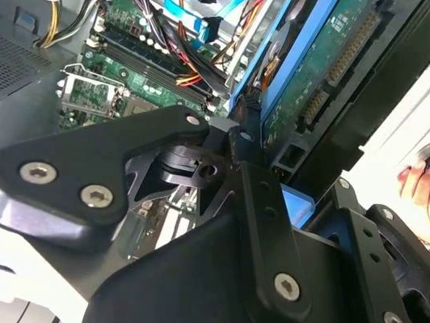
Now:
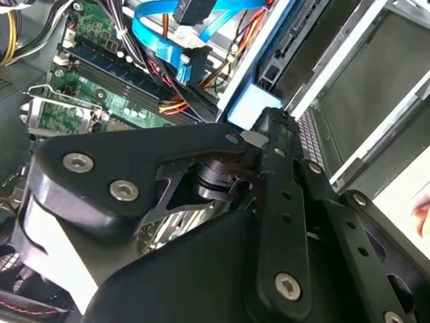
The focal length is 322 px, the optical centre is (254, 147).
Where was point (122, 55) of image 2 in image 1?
[144, 38]
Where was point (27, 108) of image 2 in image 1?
[62, 85]
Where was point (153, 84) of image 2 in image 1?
[170, 64]
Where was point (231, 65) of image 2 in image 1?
[236, 44]
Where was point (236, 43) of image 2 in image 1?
[240, 26]
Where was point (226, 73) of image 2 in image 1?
[231, 52]
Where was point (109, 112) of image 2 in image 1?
[130, 89]
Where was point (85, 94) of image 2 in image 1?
[110, 73]
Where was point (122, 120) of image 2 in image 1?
[141, 96]
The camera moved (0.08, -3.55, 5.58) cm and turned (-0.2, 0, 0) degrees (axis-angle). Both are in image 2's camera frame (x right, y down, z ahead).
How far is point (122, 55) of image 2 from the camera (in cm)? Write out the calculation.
In image 1: (144, 38)
Lens distortion: small
With the camera's turn undone = (144, 38) rotated by (0.2, 0, 0) degrees = (144, 37)
Parallax in x = 144 - 122 = 22 px
Pixels from centre = 144 - 254 = -110 px
Depth = (focal length * move right - pixels from centre * move ahead) / parallax = (322 * 0.08 - (-110) * 5.58) / 22 = (25.76 - (-613.8)) / 22 = 639.56 / 22 = 29.1 cm
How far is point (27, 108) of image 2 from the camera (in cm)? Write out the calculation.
In image 1: (62, 85)
Lens distortion: small
With the camera's turn undone = (62, 85) rotated by (0.2, 0, 0) degrees = (62, 84)
Parallax in x = 62 - 27 = 35 px
Pixels from centre = 62 - 254 = -192 px
Depth = (focal length * move right - pixels from centre * move ahead) / parallax = (322 * 0.08 - (-192) * 5.58) / 35 = (25.76 - (-1071.36)) / 35 = 1097.12 / 35 = 31.3 cm
